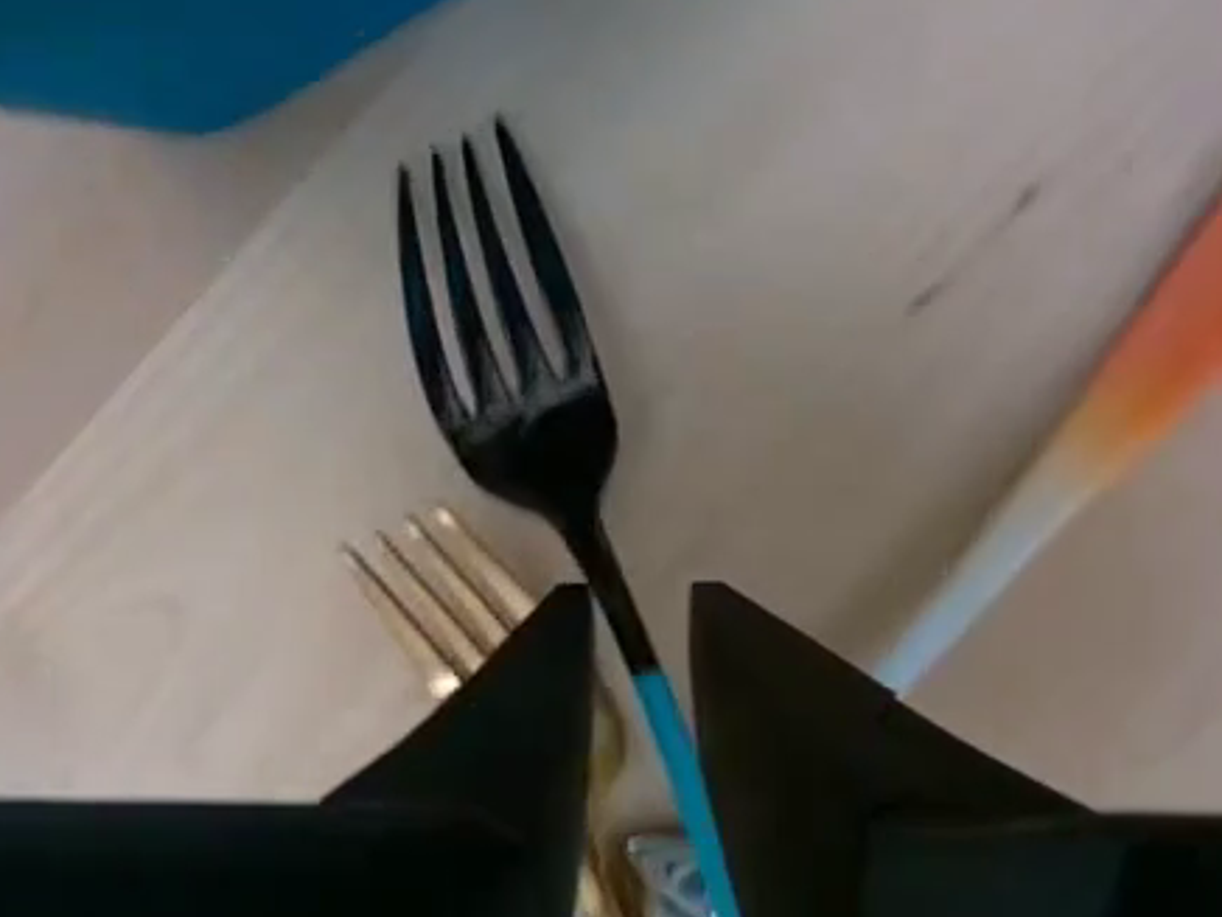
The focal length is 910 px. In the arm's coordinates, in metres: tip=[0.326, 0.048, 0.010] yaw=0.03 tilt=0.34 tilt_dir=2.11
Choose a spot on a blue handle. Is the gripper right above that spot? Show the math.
Blue handle: pixel (665, 719)
Spot straight below the gripper: (648, 587)
Error right in the image ≈ 0.002 m
Error up in the image ≈ -0.017 m
Image right, in the arm's axes = (cos(yaw), sin(yaw)) = (cos(0.03), sin(0.03)) = (1.000, 0.030)
Image up, in the arm's axes = (-sin(yaw), cos(yaw)) = (-0.030, 1.000)
Move = error right * image right + error up * image up = 0.002 * (1.000, 0.030) + (-0.017) * (-0.030, 1.000) = (0.003, -0.017) m
Target = tip + move = (0.326, 0.048) + (0.003, -0.017) = (0.329, 0.031) m
Distance to move = sqrt(0.003^2 + (-0.017)^2) = 0.017 m
Lined up (within 0.02 m)? 0.017 < 0.02, so yes
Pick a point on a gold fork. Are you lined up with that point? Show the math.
Gold fork: pixel (447, 595)
Spot straight below the gripper: (648, 587)
Error right in the image ≈ -0.030 m
Error up in the image ≈ -0.002 m
Image right, in the arm's axes = (cos(yaw), sin(yaw)) = (cos(0.03), sin(0.03)) = (1.000, 0.030)
Image up, in the arm's axes = (-sin(yaw), cos(yaw)) = (-0.030, 1.000)
Move = error right * image right + error up * image up = -0.030 * (1.000, 0.030) + (-0.002) * (-0.030, 1.000) = (-0.030, -0.003) m
Target = tip + move = (0.326, 0.048) + (-0.030, -0.003) = (0.296, 0.045) m
Distance to move = sqrt((-0.030)^2 + (-0.003)^2) = 0.030 m
Lined up (within 0.02 m)? 0.030 >= 0.02, so no
